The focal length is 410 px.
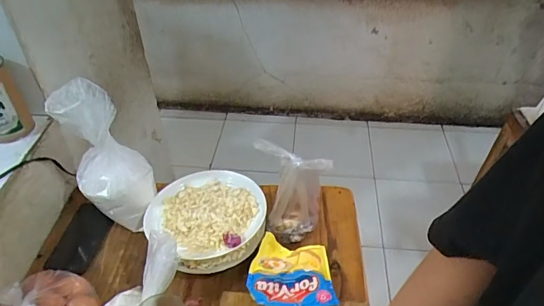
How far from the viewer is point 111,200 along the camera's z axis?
27.52 inches

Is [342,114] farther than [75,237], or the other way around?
[342,114]

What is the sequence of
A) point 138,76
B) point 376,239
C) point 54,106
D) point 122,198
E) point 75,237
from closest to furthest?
point 54,106 → point 122,198 → point 75,237 → point 138,76 → point 376,239

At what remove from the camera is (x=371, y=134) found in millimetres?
2113

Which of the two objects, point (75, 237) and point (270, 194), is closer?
point (270, 194)

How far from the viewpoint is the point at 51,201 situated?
766 millimetres

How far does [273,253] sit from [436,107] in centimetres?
174.3

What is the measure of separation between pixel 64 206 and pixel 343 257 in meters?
0.55

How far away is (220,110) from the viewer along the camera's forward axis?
2.26 meters

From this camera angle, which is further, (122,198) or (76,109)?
(122,198)

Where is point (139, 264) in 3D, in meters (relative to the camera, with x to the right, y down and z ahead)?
(-0.231, 0.195, 0.714)

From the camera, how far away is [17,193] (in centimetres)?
66.7

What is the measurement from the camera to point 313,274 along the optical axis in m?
0.64

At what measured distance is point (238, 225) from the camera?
700 mm

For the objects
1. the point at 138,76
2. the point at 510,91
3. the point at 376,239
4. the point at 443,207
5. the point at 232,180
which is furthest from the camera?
the point at 510,91

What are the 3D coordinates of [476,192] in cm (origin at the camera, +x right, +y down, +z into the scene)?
(16.7, 3.3, 33.4)

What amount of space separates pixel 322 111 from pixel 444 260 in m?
1.89

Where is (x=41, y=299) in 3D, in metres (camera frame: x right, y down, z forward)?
(-0.329, 0.210, 0.584)

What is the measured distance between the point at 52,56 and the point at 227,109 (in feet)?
4.77

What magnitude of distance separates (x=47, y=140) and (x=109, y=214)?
18.0 centimetres

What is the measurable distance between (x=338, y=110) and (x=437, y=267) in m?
1.88

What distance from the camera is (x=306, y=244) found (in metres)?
0.71

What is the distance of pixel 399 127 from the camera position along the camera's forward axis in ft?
7.08
